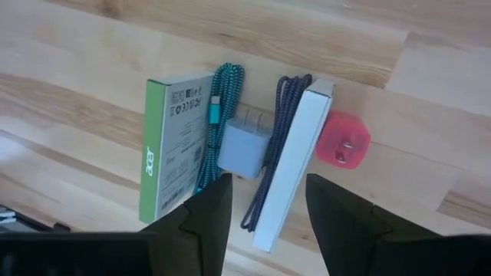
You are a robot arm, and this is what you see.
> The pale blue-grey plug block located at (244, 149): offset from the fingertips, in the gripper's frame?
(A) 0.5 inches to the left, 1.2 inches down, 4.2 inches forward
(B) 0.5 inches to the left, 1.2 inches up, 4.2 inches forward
(A)
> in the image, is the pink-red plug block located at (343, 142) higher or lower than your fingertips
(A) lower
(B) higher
(B)
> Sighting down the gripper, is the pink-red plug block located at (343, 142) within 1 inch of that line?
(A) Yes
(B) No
(B)
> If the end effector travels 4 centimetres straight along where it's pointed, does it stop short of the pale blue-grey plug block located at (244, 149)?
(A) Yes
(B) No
(A)
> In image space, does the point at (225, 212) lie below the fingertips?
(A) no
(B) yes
(B)
